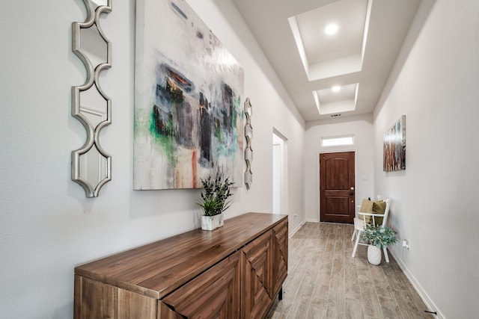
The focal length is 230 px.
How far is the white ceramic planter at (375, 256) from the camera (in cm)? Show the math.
Edge pixels: (374, 245), (374, 265)
Actual size ≈ 28.5 cm
Size in pixels = 265 − 245 = 20 px
Distance from the camera = focal length × actual size ÷ size in pixels = 230 × 28.5 ÷ 20 = 327.8 cm
